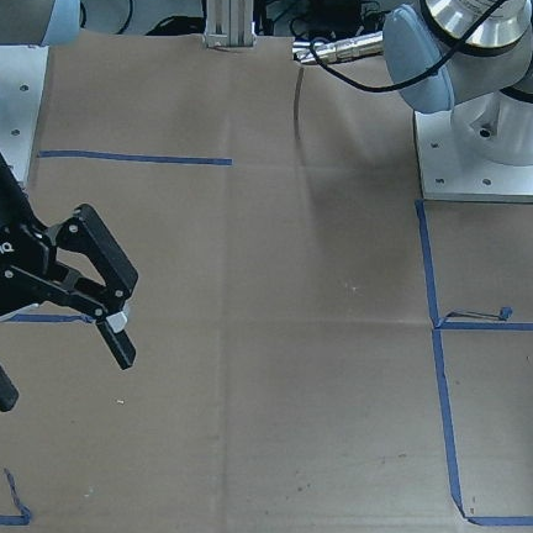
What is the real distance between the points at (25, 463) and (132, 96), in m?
0.543
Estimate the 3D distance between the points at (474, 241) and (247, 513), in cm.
44.7
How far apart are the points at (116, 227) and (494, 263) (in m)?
0.456
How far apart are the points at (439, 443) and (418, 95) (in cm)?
38.1
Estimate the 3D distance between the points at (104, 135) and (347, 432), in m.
0.514
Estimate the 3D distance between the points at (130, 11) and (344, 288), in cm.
162.8
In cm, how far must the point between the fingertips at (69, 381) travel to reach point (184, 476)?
31.4
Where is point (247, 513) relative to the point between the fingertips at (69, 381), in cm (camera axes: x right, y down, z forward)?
10.5, 12.8, 28.3
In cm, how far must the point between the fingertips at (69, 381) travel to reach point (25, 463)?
33.0
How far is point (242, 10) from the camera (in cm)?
114.6
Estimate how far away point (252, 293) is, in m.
0.990
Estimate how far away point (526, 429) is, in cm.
92.0
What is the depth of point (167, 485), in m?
0.870
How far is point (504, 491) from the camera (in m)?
0.885
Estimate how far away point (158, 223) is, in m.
1.034
